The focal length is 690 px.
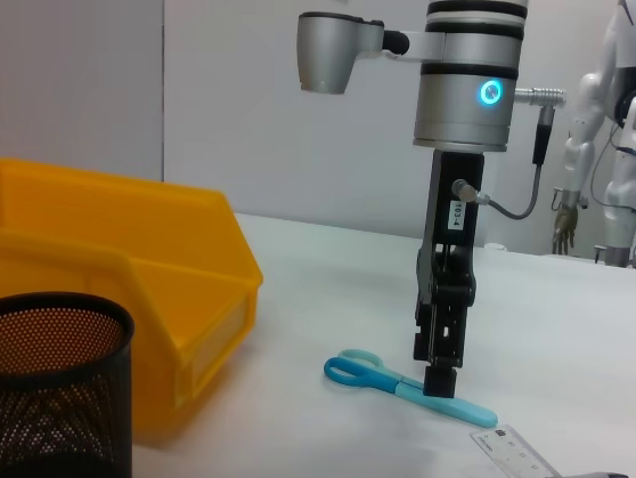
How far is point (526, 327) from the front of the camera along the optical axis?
0.61 meters

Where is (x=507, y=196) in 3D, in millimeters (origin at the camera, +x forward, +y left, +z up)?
(2550, -688, 153)

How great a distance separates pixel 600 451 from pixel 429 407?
0.11 metres

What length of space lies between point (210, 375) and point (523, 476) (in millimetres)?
196

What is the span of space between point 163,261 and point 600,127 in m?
2.02

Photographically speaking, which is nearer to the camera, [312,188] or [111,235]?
[111,235]

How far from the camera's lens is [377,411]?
1.526 ft

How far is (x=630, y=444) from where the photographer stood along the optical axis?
17.88 inches

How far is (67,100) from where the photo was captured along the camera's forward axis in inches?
24.99

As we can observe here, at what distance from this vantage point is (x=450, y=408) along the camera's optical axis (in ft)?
1.53

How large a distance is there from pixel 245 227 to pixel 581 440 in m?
0.47

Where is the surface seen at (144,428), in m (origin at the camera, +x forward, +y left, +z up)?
(0.423, 0.106, -0.116)

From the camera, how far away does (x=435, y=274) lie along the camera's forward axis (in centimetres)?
39.4

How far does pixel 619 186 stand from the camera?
1.76 m

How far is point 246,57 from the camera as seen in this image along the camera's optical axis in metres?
0.81

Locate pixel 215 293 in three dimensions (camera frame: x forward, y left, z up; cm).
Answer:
(50.8, 7.5, -4.0)

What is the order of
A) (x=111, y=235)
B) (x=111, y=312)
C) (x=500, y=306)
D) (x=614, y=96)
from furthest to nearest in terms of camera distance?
(x=614, y=96)
(x=500, y=306)
(x=111, y=235)
(x=111, y=312)

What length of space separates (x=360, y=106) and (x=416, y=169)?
0.323ft

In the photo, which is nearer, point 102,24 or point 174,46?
point 102,24

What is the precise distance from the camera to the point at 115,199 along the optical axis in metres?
0.51

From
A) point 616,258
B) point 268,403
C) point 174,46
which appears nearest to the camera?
point 268,403

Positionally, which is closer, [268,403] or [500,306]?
[268,403]

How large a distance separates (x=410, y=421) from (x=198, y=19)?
542mm
